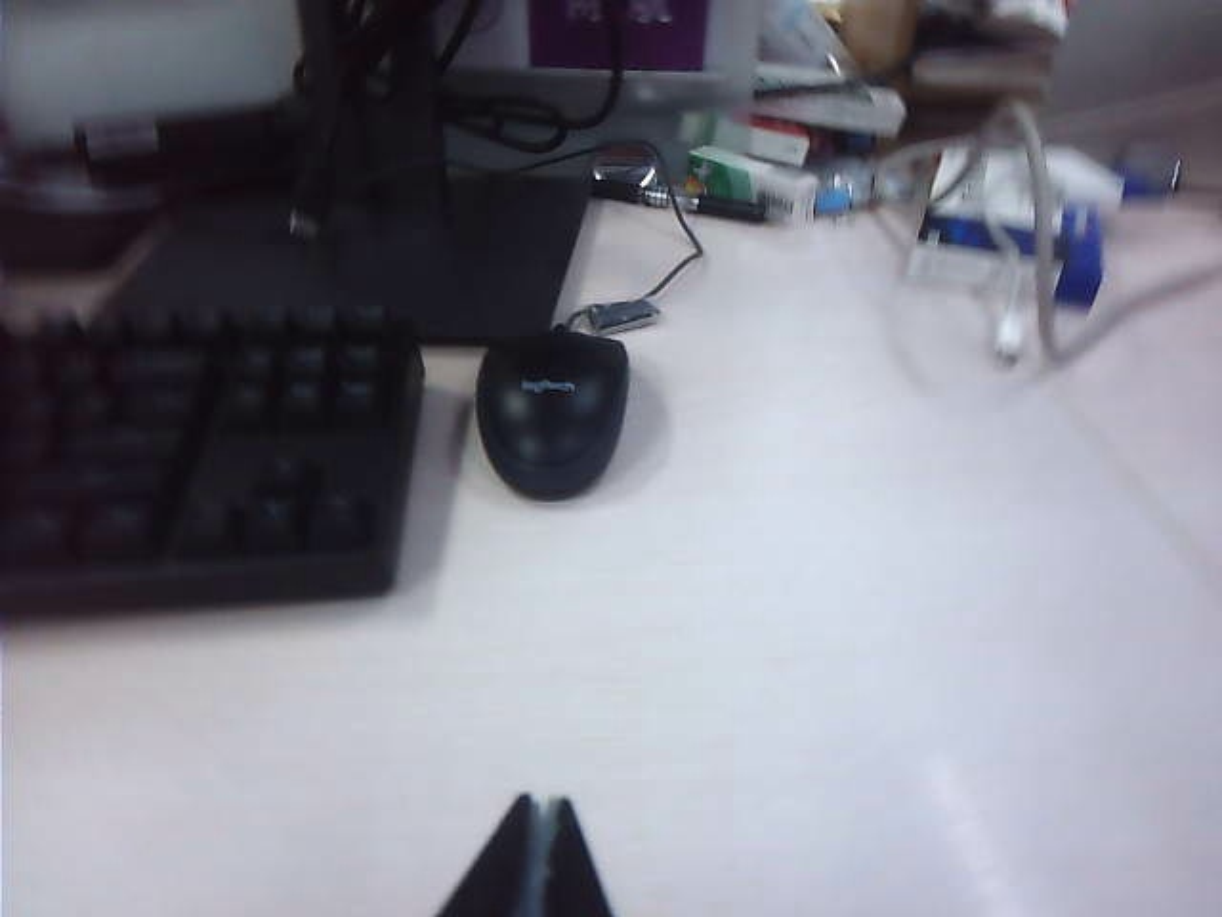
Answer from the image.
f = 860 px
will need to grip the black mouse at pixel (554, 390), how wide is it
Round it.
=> Around 6 cm, I'd say.
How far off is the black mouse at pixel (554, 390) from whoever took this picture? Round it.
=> It's roughly 33 cm from the lens.
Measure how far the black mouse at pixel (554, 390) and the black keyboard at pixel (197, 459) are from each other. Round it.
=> Somewhere around 13 cm.
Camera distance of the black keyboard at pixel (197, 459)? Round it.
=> 30 cm.
